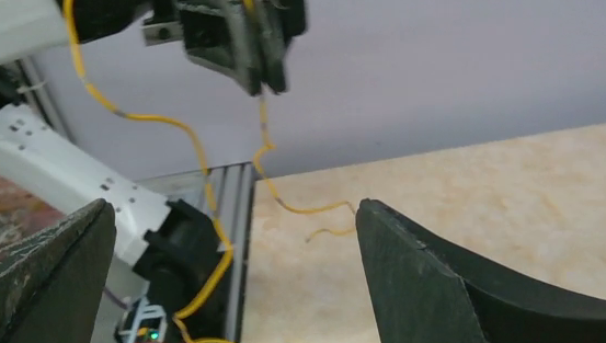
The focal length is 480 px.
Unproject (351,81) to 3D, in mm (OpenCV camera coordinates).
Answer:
(71, -136, 722)

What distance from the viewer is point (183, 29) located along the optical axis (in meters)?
0.205

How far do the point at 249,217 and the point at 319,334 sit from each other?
0.754 feet

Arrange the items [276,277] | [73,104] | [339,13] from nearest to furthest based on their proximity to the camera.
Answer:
[276,277]
[339,13]
[73,104]

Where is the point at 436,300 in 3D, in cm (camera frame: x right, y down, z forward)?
(2.5, 2.5, 9.6)

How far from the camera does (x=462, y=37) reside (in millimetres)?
688

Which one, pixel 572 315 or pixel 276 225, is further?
pixel 276 225

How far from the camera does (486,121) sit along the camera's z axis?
30.07 inches

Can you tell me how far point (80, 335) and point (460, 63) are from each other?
68.8 centimetres

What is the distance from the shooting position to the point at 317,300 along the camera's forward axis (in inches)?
21.80

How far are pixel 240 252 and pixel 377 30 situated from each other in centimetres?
36.5

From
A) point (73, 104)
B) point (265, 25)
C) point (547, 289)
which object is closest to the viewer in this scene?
point (547, 289)

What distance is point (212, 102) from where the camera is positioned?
73.6 cm

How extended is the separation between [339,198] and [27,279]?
0.615 m

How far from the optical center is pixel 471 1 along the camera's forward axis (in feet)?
2.160

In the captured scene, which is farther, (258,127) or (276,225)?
(258,127)

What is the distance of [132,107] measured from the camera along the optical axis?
734 millimetres

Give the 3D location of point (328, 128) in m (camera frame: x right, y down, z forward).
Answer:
(0.038, -0.069, 0.767)

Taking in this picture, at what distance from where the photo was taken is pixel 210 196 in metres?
0.742

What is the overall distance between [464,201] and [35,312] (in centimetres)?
61.0

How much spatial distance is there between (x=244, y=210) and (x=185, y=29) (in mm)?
514

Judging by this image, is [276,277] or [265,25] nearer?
[265,25]

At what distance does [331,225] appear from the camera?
2.131 feet
